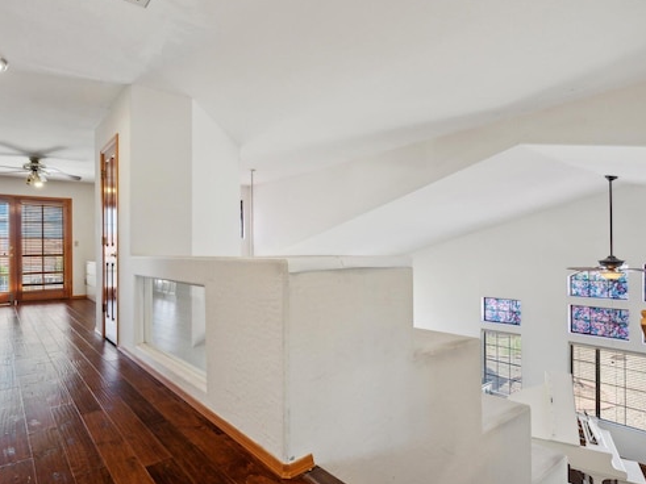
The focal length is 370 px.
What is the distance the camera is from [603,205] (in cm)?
772

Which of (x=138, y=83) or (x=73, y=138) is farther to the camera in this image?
(x=73, y=138)

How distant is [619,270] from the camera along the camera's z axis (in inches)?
215

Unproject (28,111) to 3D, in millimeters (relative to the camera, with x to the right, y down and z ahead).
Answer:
(-2929, -1300, 3464)

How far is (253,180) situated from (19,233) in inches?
171

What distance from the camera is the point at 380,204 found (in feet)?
17.2

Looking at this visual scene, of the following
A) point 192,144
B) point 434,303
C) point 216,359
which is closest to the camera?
point 216,359

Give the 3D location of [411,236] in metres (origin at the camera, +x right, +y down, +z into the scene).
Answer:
(1.75, -0.12, 7.79)

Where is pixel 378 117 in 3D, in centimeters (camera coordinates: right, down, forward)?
(54, -126, 385)

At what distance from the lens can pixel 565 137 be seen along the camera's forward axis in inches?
145

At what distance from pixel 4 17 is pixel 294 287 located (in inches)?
93.8

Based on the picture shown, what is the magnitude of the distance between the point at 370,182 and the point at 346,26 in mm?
3146

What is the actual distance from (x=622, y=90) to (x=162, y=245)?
4028mm

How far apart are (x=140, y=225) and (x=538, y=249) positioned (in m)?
8.21

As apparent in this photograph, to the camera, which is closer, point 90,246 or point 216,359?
point 216,359

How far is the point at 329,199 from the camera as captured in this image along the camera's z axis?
6025 mm

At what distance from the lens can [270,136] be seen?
4.34 meters

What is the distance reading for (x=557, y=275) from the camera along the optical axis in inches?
323

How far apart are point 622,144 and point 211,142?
369cm

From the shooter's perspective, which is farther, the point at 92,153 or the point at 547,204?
the point at 547,204

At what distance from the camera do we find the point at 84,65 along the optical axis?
8.64ft

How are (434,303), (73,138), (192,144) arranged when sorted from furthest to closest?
(434,303) > (73,138) > (192,144)

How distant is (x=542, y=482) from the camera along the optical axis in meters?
3.27
